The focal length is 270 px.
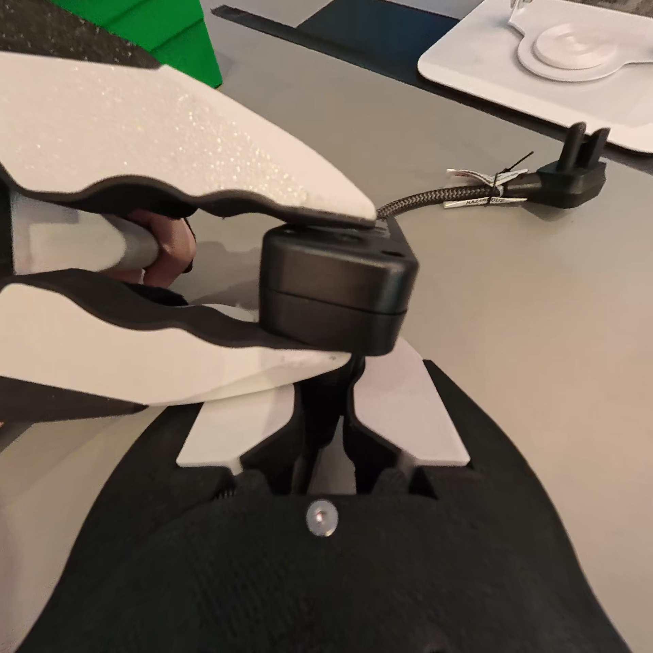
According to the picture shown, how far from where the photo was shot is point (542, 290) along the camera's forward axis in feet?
0.57

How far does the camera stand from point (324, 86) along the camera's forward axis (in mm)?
278

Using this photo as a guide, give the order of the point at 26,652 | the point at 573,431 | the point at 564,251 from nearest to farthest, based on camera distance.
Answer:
the point at 26,652
the point at 573,431
the point at 564,251

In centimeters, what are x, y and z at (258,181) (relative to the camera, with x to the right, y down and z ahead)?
(-1.5, -3.2, 6.0)

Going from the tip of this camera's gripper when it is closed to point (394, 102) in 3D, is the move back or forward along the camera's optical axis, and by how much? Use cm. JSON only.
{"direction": "forward", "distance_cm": 11.1}

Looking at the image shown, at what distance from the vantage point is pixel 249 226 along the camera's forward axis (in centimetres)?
22.1

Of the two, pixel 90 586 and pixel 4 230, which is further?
pixel 4 230

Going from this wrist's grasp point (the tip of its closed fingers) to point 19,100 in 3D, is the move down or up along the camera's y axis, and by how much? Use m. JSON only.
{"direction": "up", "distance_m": 0.039}

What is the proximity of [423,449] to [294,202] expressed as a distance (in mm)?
65

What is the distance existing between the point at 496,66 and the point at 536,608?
372 mm

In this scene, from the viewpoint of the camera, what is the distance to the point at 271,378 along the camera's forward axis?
7.3 cm

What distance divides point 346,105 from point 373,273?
288mm

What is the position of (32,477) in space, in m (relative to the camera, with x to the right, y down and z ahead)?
(-0.179, 0.092, 0.167)

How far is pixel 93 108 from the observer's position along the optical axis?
0.184 ft

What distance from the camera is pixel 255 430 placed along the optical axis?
71 mm

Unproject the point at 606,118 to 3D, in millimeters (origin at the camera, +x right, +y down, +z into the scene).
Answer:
(218, -162, 213)

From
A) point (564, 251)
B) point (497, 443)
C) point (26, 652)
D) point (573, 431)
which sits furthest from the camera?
point (564, 251)

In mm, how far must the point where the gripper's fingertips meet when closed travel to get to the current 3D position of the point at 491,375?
103

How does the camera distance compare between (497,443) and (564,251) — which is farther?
(564,251)

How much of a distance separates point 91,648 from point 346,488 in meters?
0.12

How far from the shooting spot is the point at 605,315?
0.16 meters

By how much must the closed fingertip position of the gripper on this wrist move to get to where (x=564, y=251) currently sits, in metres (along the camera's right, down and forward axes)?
(0.158, -0.043, 0.036)

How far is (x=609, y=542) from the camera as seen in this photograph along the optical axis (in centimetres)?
12.5

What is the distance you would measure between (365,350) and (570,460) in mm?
148

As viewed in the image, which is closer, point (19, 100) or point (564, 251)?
point (19, 100)

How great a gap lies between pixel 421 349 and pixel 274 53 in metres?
0.38

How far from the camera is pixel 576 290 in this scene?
0.559 feet
